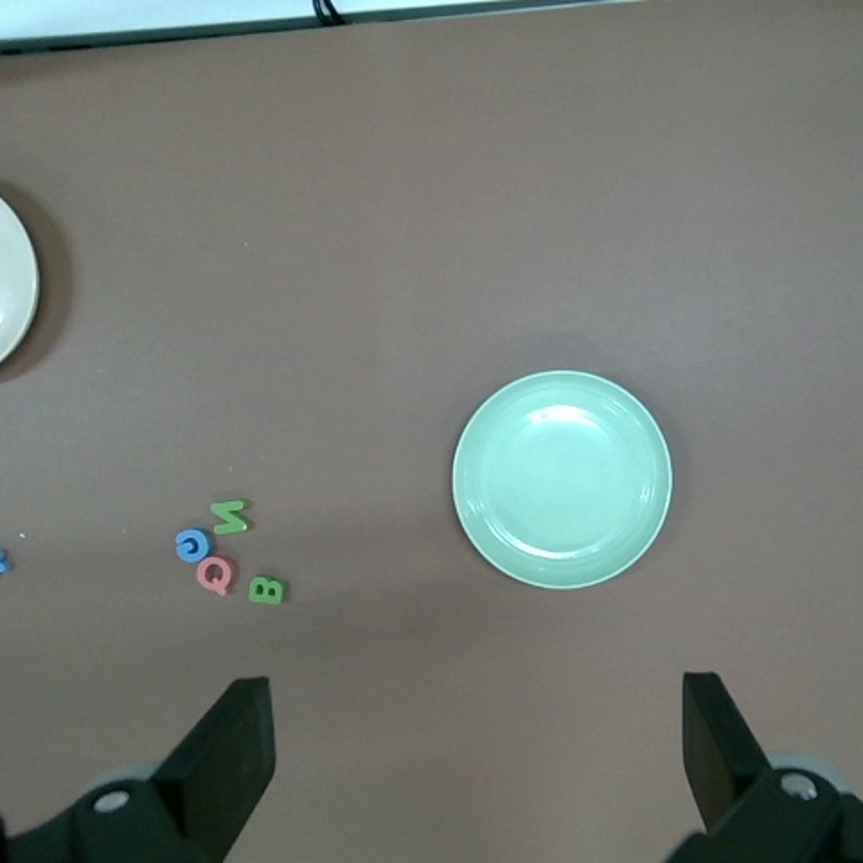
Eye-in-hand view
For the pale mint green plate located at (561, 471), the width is 19.7 cm.
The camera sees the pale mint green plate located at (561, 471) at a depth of 64.7 cm.
